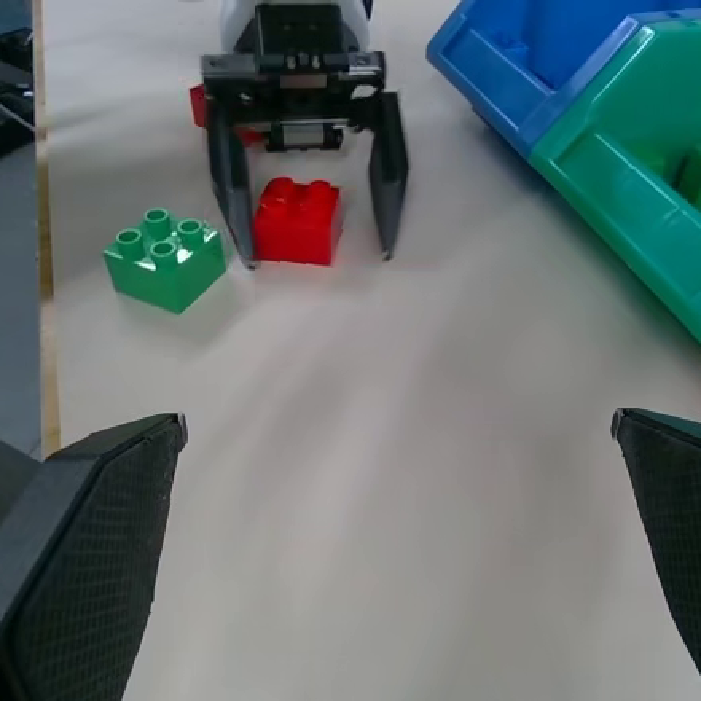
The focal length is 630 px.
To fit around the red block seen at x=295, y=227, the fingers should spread 34 mm.
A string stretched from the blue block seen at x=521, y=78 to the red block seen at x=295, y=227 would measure 126 mm.
